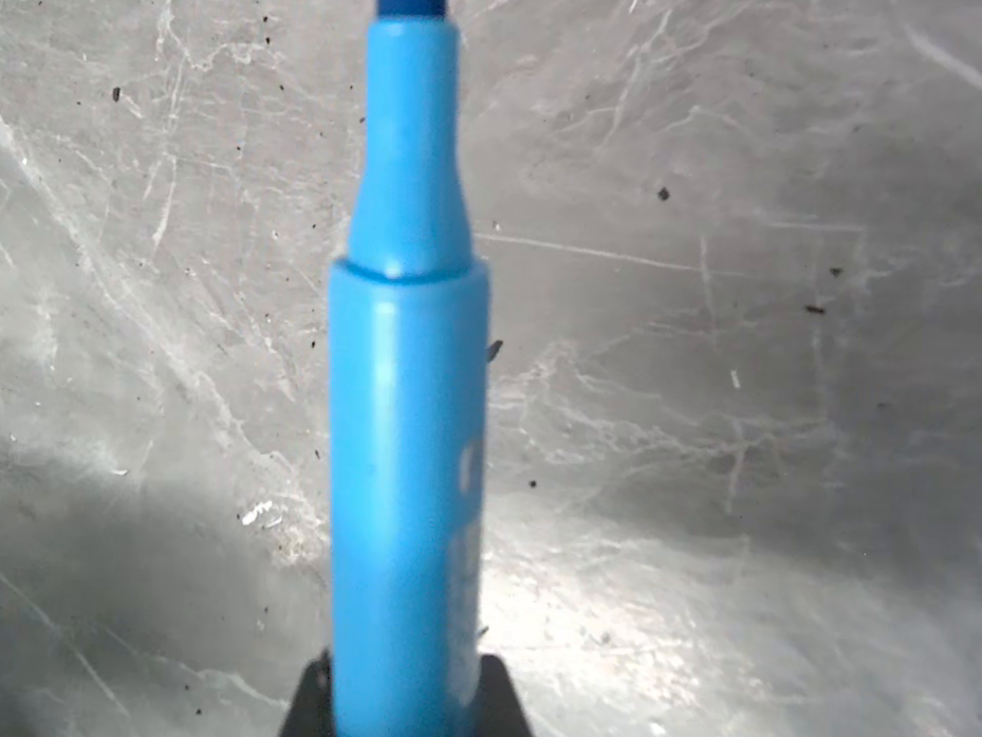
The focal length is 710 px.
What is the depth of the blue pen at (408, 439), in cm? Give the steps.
Real span ≈ 1.3 cm
Edge pixels: (331, 439), (482, 439)
Span in pixels = 482 − 331 = 151 px
Distance = focal length × real span ÷ span in pixels = 710 × 1.3 ÷ 151 = 6.1 cm
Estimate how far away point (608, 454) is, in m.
0.17
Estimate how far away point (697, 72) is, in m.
0.17
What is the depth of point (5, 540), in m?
0.25
